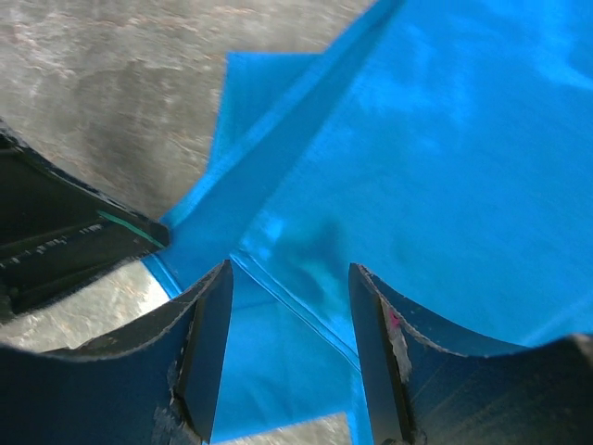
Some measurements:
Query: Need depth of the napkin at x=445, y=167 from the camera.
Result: 0.184 meters.
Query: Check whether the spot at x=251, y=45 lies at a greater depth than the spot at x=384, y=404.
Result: Yes.
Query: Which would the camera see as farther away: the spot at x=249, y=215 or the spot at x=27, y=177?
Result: The spot at x=249, y=215.
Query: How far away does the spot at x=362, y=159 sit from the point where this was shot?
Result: 0.188 meters.
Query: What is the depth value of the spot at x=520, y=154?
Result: 0.178 meters.
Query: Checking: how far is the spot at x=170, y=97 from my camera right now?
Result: 0.198 meters.
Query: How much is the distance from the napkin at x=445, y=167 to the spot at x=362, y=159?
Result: 0.042 meters.
